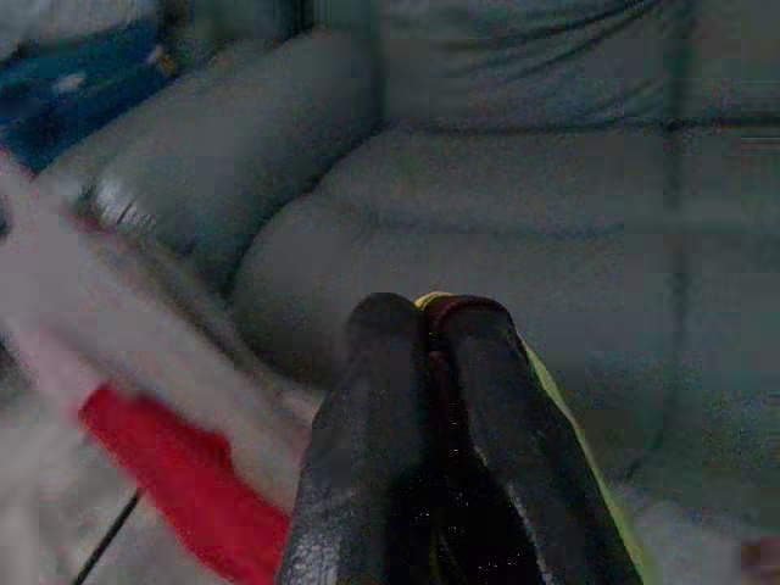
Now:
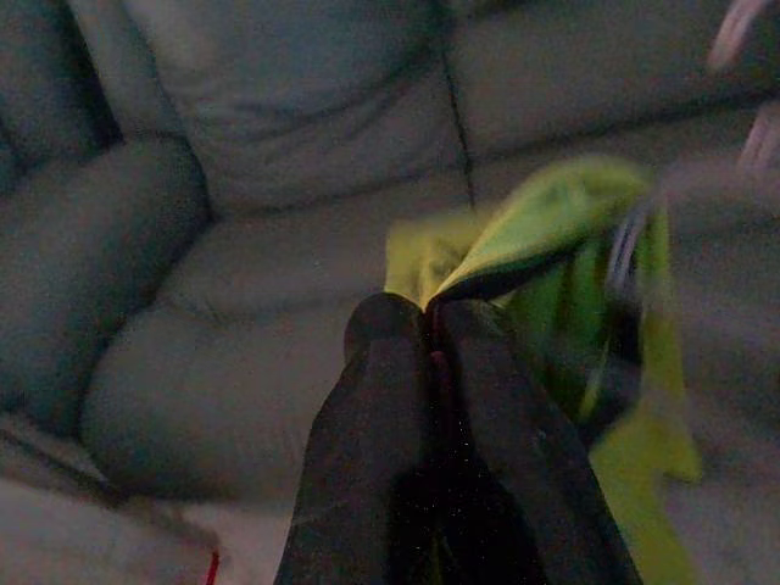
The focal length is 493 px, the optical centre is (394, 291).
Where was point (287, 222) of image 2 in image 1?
[455, 144]
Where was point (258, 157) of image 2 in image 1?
[444, 71]
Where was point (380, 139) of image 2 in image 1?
[580, 76]
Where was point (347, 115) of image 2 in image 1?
[552, 41]
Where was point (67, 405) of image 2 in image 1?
[222, 265]
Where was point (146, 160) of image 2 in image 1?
[334, 52]
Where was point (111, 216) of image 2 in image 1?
[293, 99]
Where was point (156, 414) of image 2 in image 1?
[299, 296]
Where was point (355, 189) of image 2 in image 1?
[535, 125]
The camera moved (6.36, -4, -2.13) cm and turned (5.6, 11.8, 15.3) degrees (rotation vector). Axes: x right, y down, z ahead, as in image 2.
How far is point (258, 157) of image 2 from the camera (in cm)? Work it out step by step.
In image 1: (444, 71)
Lens distortion: small
Without the rotation = (444, 71) rotated by (-5.6, -11.8, -15.3) degrees = (291, 132)
Shift in x = 291 - 258 = 33 px
Pixels from centre = 291 - 394 = -103 px
Depth = (focal length * move right - pixels from centre * move ahead) / shift = (493 * 6.36 - (-103) * (-2.13)) / 33 = (3135.48 - 219.39) / 33 = 2916.09 / 33 = 88.4 cm
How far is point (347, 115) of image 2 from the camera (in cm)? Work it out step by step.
In image 1: (552, 41)
Lens distortion: small
Without the rotation = (552, 41) rotated by (-5.6, -11.8, -15.3) degrees = (383, 88)
Shift in x = 383 - 347 = 36 px
Pixels from centre = 383 - 394 = -11 px
Depth = (focal length * move right - pixels from centre * move ahead) / shift = (493 * 6.36 - (-11) * (-2.13)) / 36 = (3135.48 - 23.43) / 36 = 3112.05 / 36 = 86.4 cm
